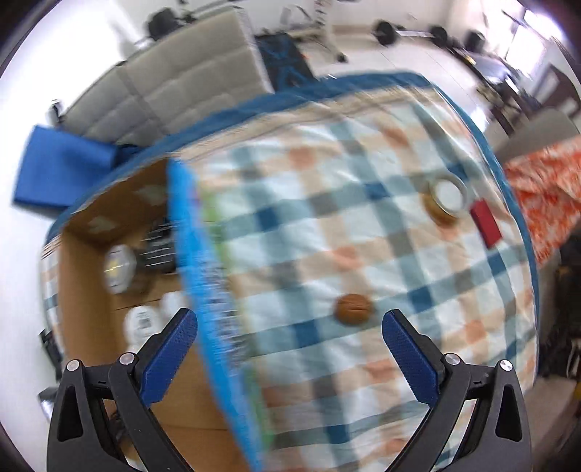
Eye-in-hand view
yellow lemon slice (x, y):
Yellow lemon slice not visible
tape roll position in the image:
column 447, row 198
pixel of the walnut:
column 354, row 308
